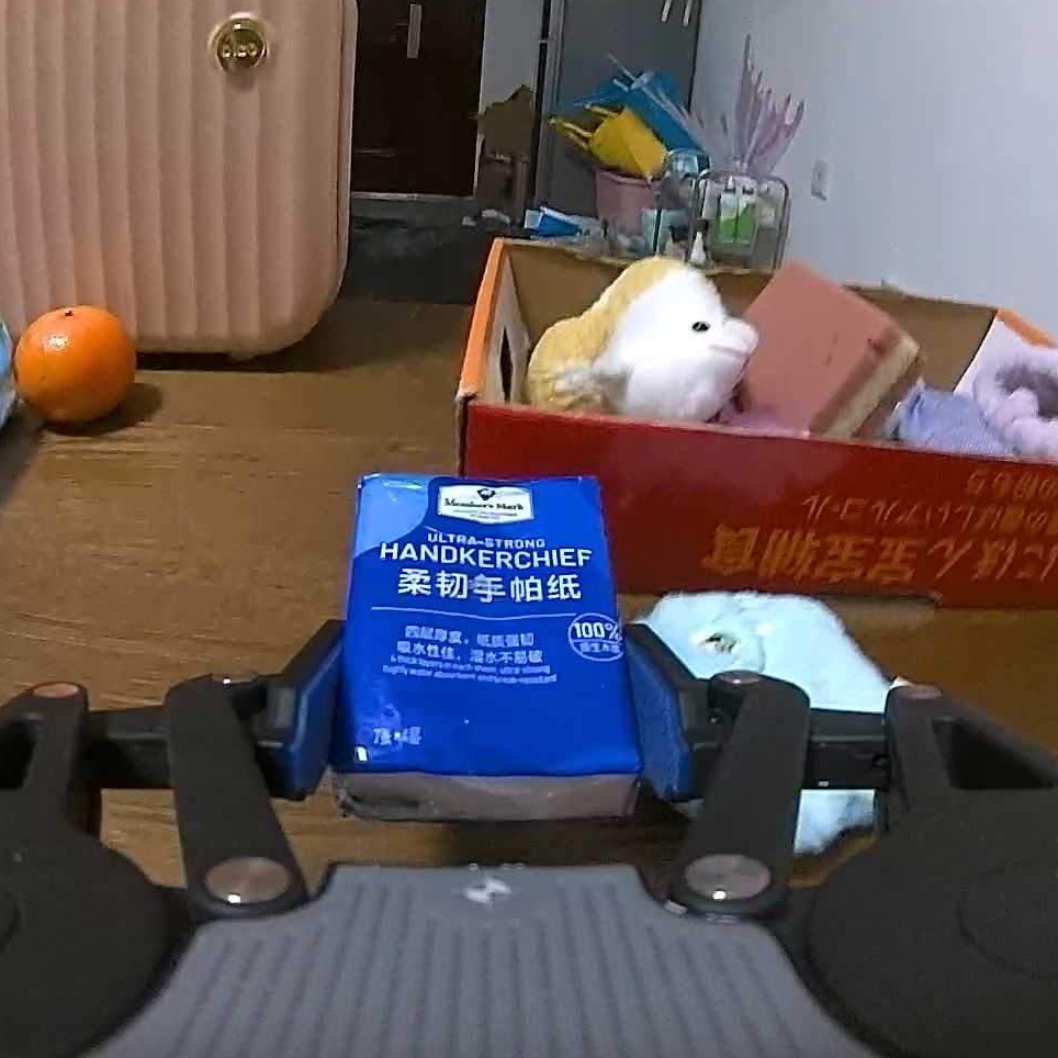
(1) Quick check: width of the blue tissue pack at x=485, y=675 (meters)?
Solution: 0.05 meters
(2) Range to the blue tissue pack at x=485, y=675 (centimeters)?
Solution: 13 centimeters
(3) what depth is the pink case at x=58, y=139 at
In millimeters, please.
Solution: 369 millimeters
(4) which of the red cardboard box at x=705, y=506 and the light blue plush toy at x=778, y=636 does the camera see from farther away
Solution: The red cardboard box
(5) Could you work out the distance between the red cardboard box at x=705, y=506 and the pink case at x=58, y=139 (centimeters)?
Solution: 36 centimeters
